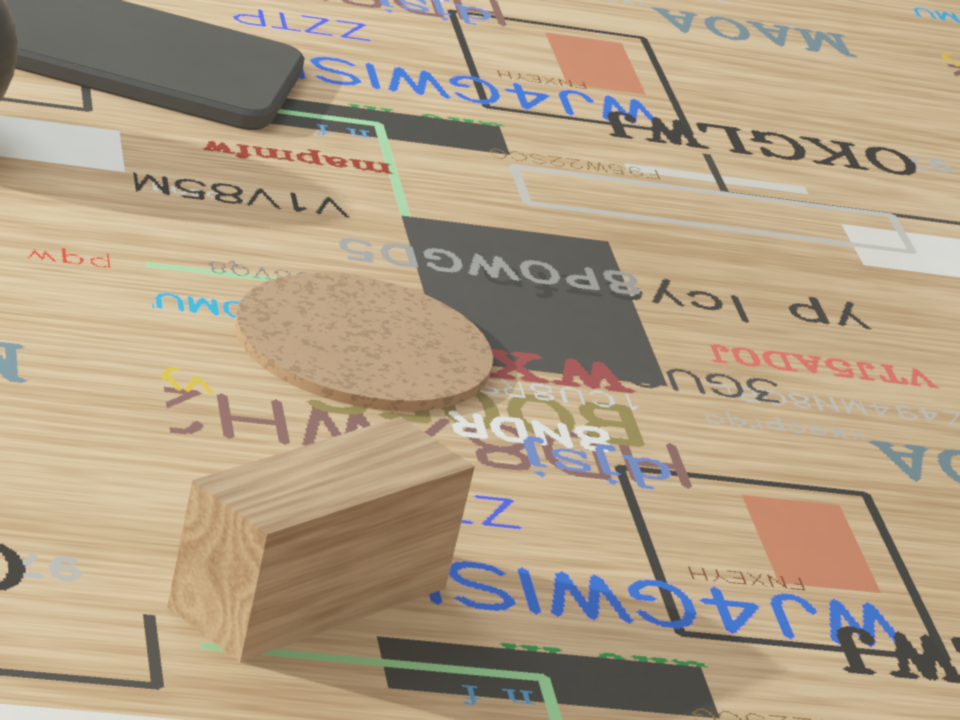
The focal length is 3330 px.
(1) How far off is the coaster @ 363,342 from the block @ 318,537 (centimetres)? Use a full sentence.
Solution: Going straight from the block @ 318,537 to the coaster @ 363,342 covers 18.6 centimeters.
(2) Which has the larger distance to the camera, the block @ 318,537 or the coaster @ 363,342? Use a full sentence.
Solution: Comparing how far the block @ 318,537 and the coaster @ 363,342 are from the camera, the farther is the coaster.
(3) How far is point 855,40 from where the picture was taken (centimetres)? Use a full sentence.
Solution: Point 855,40 is at a depth of 146.0 centimeters.
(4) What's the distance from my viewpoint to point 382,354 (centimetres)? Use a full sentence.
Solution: The distance between the lens and point 382,354 is 109.2 centimeters.
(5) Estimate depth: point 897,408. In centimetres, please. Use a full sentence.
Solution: Judging by eye, point 897,408 is 114.7 centimeters from the camera.
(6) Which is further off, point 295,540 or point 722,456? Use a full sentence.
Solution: Of the pair point 295,540 and point 722,456, the one farther out is point 722,456.
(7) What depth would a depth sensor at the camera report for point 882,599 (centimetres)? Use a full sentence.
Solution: Along the camera's viewing axis, point 882,599 is 102.7 centimeters out.
